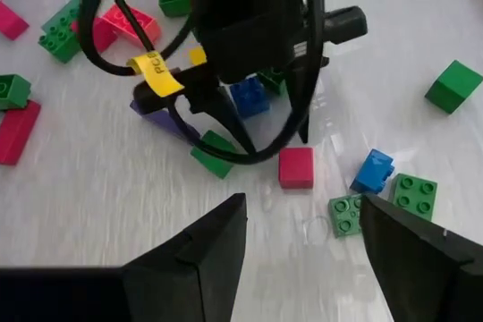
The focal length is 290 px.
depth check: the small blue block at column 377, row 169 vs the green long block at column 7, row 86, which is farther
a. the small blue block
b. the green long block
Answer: b.
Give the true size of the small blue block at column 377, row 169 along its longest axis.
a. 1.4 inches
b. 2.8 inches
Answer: a.
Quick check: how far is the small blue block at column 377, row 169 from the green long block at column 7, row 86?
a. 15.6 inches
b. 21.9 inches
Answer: a.
